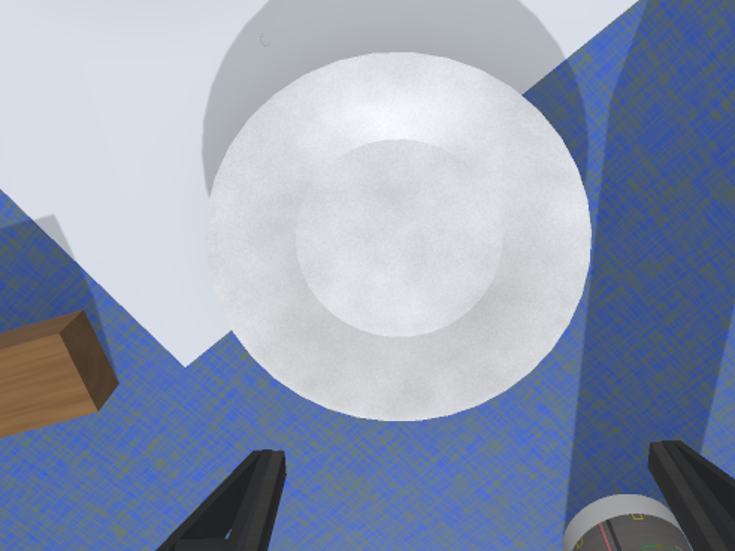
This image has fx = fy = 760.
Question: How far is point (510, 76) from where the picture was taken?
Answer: 29.0 centimetres

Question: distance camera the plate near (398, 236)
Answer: 30.9 centimetres

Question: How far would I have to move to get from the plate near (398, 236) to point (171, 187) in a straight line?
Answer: 9.2 centimetres

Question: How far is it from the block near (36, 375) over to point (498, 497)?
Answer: 20.8 centimetres

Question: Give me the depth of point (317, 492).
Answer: 35.6 centimetres

